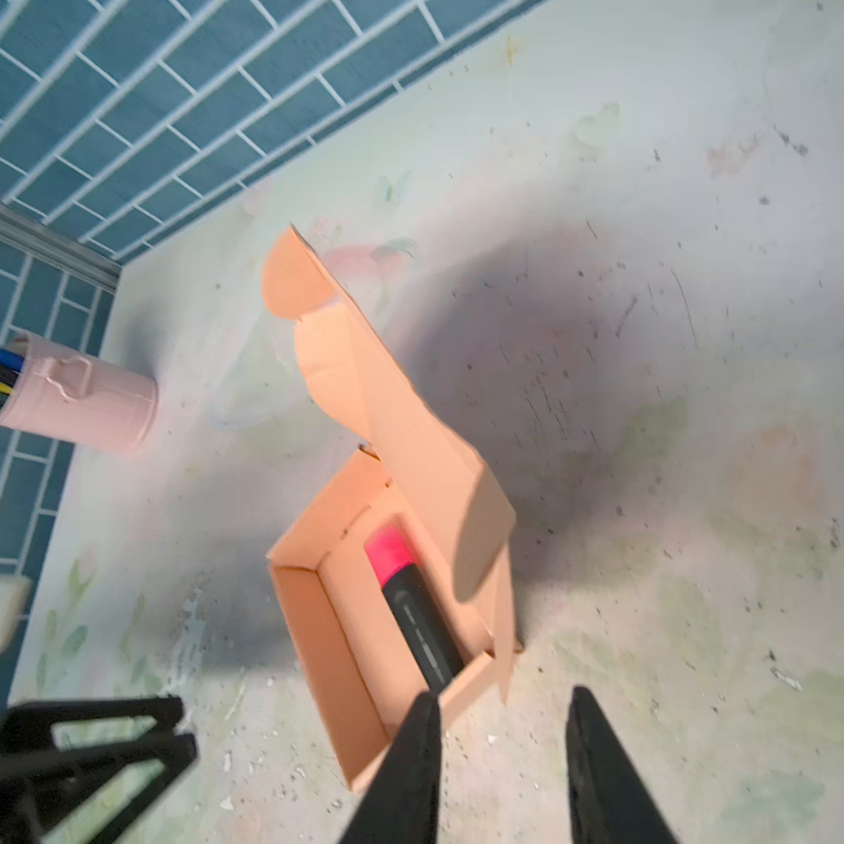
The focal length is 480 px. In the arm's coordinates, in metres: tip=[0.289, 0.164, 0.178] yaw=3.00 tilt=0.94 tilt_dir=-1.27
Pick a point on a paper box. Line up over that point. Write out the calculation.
Paper box: pixel (351, 681)
Spot straight below the gripper: (667, 662)
Error right in the picture ≈ -0.193 m
Error up in the picture ≈ -0.017 m
Picture right, in the arm's axes = (cos(yaw), sin(yaw)) = (cos(3.00), sin(3.00)) = (-0.990, 0.141)
Picture up, in the arm's axes = (-sin(yaw), cos(yaw)) = (-0.141, -0.990)
Move = error right × picture right + error up × picture up = -0.193 × (-0.990, 0.141) + (-0.017) × (-0.141, -0.990) = (0.193, -0.010) m
Goal = tip + move = (0.289, 0.164) + (0.193, -0.010) = (0.482, 0.154) m
Length of the move = √(0.193² + (-0.010)²) = 0.193 m
Already lined up (within 0.02 m)? 0.193 ≥ 0.02, so no
